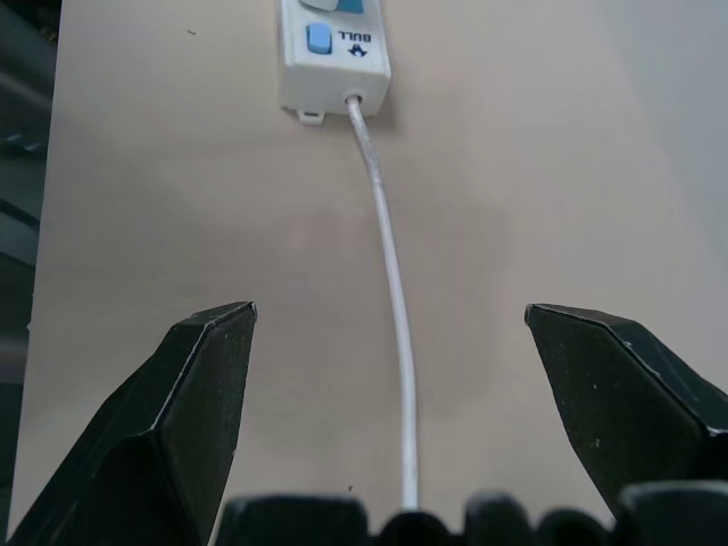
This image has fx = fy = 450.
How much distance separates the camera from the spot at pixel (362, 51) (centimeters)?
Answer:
24.5
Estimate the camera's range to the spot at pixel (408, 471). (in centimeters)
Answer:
20.0
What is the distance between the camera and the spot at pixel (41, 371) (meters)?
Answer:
0.193
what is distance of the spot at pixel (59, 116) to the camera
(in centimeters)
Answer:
23.9
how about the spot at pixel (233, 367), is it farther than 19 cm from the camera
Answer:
no
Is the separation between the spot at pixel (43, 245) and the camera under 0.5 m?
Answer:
yes
